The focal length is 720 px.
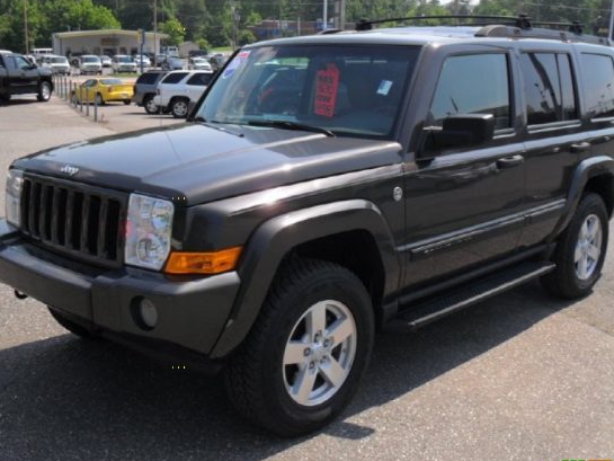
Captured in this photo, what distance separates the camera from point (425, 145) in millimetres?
3890

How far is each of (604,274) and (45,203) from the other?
4867mm

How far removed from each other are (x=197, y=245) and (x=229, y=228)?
0.15m

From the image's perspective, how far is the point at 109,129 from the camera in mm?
18988

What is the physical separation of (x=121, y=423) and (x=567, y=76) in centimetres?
384

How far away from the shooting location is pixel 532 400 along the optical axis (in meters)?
3.87

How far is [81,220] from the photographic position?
332 centimetres

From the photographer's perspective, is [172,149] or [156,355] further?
[172,149]

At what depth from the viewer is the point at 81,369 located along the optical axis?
13.4 ft

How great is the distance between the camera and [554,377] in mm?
4189

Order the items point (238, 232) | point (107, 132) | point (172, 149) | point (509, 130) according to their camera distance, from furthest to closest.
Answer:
point (107, 132) > point (509, 130) > point (172, 149) > point (238, 232)

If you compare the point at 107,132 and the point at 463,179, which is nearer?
the point at 463,179

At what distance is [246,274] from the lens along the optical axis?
9.94 ft

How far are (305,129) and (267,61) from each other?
2.65 ft

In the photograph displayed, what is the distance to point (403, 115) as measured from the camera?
3.87 m

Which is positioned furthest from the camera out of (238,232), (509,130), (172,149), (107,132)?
(107,132)

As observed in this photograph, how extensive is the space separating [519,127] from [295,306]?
7.22ft

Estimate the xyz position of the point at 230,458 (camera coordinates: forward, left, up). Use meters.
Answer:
(3.23, 0.34, -1.02)

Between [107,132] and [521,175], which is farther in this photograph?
[107,132]

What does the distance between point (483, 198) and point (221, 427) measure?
203 cm

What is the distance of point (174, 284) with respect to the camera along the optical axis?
9.61ft

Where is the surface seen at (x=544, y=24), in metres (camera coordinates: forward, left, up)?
(5.93, -1.94, 1.68)

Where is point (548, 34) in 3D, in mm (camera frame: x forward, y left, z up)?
(5269, -1749, 1421)
